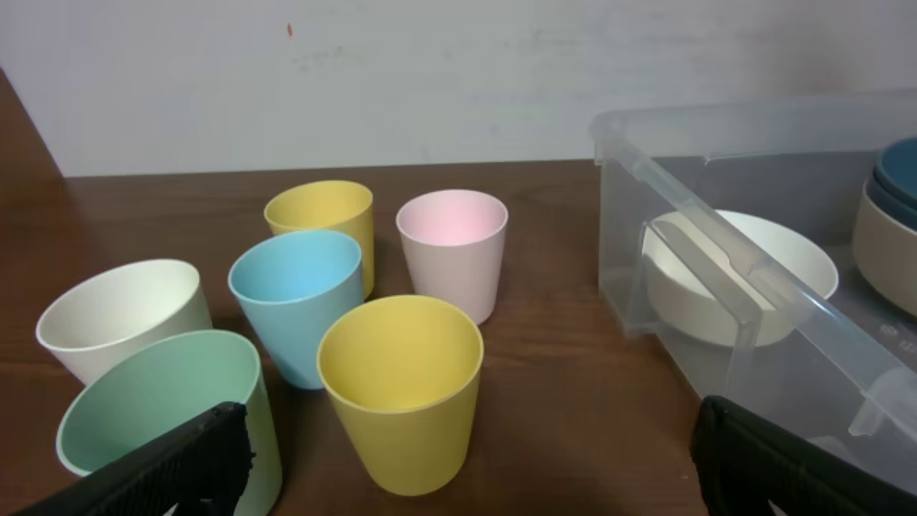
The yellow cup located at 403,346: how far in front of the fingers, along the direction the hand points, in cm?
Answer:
13.5 cm.
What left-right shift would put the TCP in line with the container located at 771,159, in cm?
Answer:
23.3 cm right.
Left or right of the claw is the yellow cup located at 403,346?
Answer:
Left.
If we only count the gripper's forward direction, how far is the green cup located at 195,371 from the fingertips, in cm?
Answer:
11.3 cm.
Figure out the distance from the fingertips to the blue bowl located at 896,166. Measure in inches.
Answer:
14.7 in.
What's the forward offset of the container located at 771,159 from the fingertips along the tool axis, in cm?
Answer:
27.4 cm.
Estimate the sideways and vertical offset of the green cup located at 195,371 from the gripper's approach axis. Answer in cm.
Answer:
13.3 cm left and 8.1 cm down.
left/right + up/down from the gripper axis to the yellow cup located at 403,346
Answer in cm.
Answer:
3.1 cm left and 8.1 cm down.
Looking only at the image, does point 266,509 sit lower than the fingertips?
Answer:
Yes.
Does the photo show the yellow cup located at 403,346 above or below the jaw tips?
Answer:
Above.
